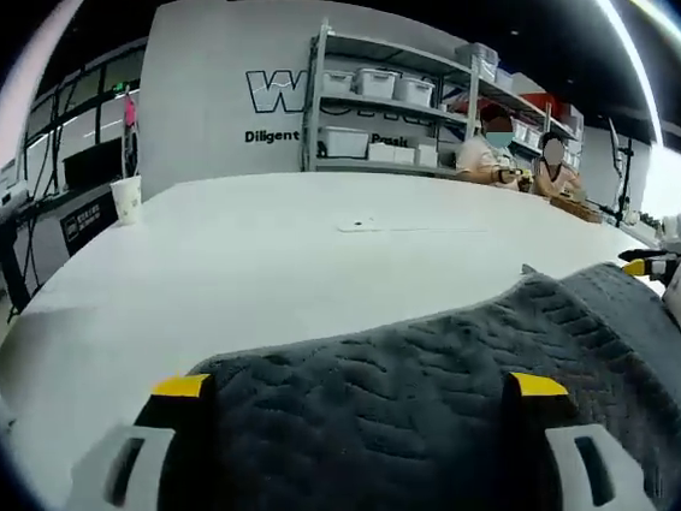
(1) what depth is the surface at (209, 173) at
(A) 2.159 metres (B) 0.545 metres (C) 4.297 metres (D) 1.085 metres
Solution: (A) 2.159 metres
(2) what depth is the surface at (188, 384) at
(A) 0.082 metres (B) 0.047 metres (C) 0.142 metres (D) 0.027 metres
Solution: (A) 0.082 metres
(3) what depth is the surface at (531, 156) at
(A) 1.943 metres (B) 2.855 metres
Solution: (B) 2.855 metres
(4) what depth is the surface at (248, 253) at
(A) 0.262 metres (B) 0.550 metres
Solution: (A) 0.262 metres
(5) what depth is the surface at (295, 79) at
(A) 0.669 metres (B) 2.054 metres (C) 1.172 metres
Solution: (B) 2.054 metres
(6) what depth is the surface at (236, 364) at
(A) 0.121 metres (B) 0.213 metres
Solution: (A) 0.121 metres
